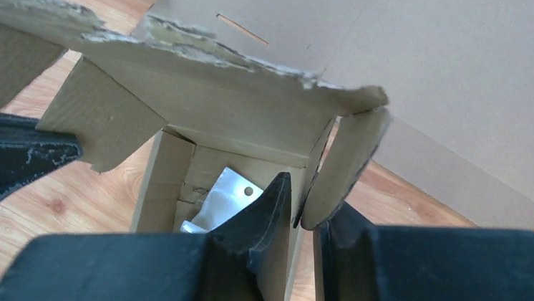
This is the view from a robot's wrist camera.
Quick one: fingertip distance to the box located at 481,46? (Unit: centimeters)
Estimated at 27.1 centimeters.
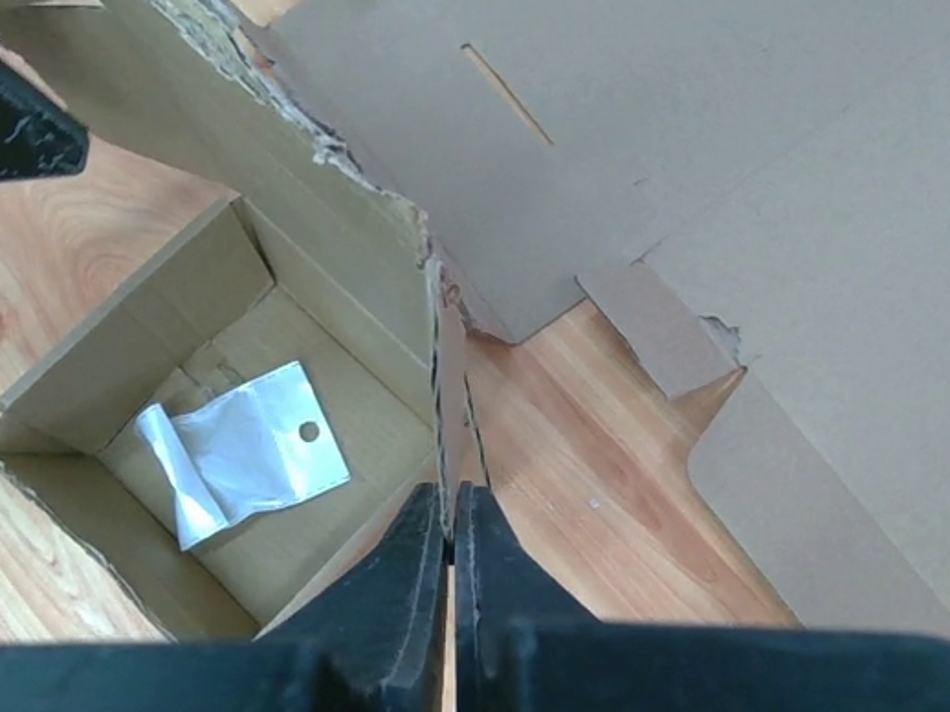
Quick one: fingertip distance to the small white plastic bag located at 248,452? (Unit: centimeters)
Estimated at 16.7 centimeters.
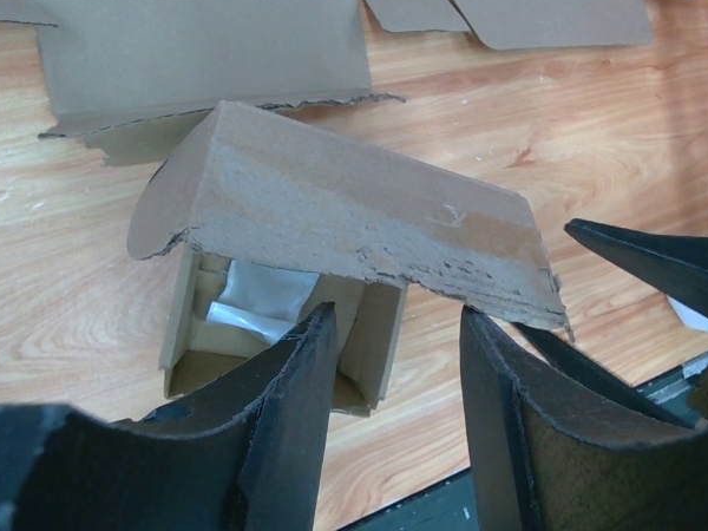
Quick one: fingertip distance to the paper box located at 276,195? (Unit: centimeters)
Estimated at 4.8 centimeters.
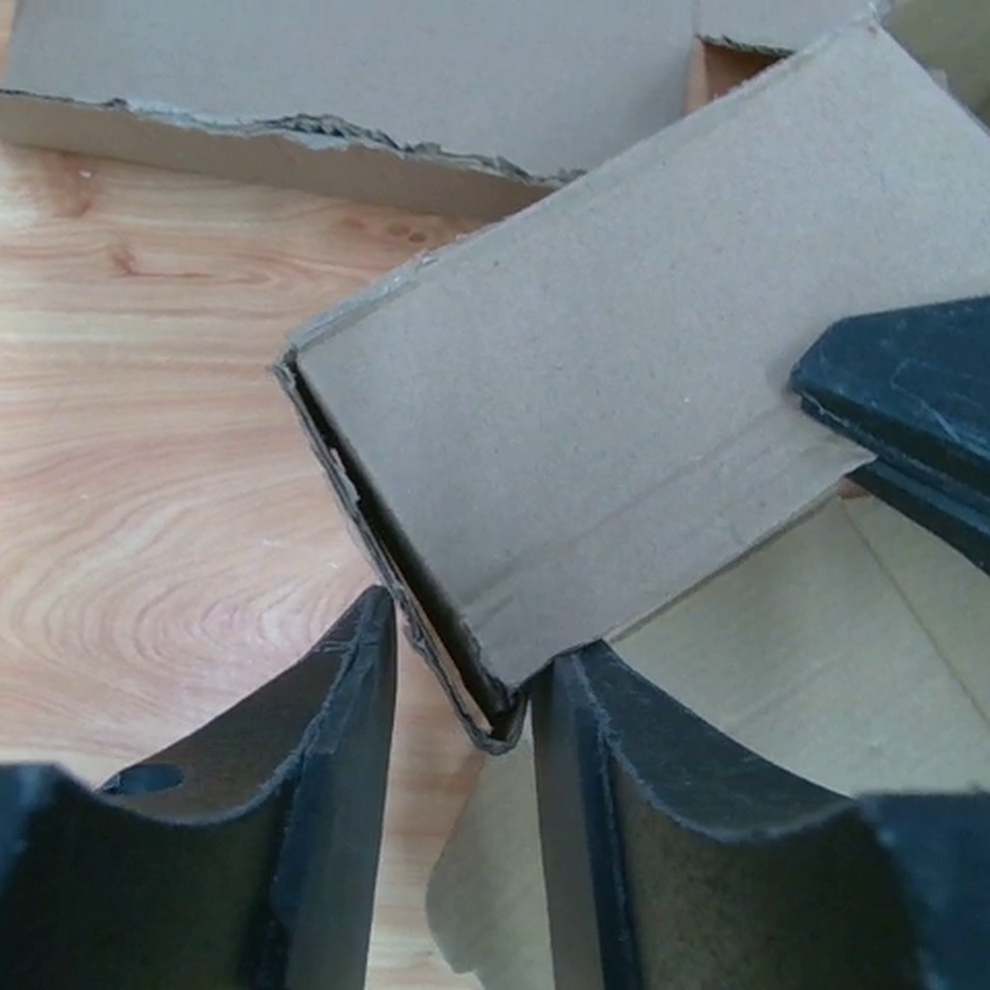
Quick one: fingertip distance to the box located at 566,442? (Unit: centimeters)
Estimated at 4.1 centimeters.
